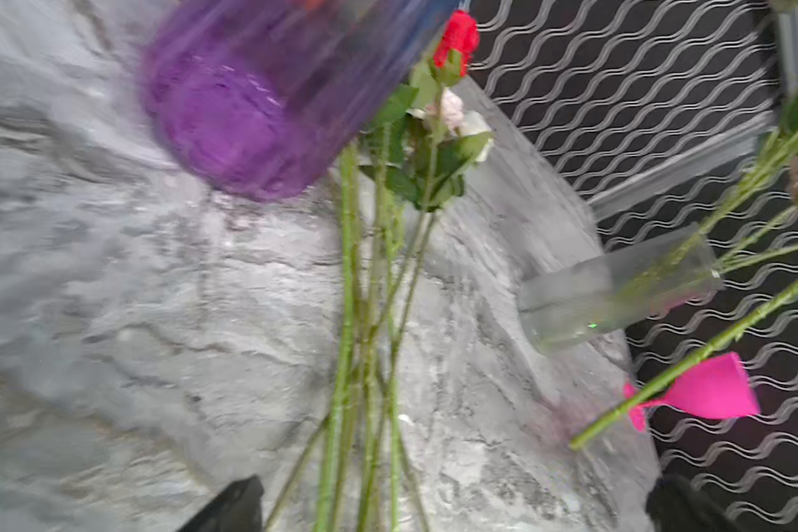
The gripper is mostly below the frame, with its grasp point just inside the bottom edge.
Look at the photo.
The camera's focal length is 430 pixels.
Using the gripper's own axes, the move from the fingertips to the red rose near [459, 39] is 0 cm right, 9 cm up and 34 cm forward.
